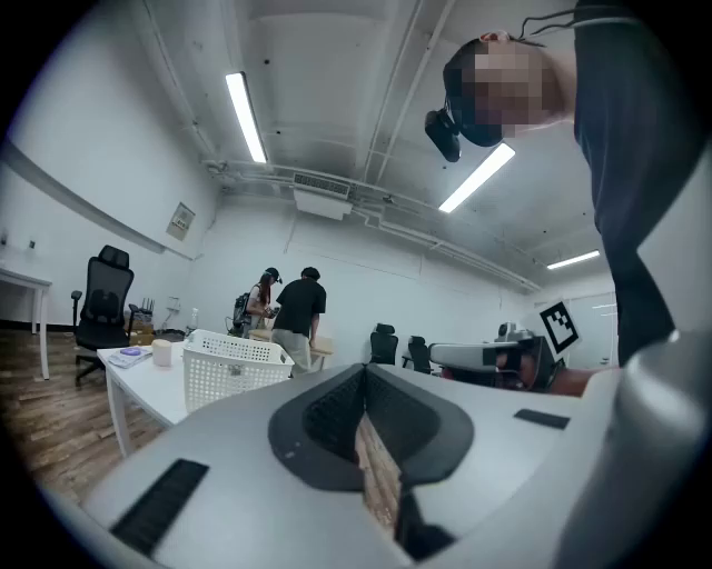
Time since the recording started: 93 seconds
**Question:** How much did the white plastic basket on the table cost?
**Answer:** I can't tell the basket's price from the photo.

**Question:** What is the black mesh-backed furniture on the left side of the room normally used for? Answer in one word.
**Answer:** Sitting

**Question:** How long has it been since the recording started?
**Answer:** 93 seconds

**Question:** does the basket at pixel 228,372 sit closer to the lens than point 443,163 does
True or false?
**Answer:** True.

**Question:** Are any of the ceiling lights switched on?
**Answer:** Yes, they are on.

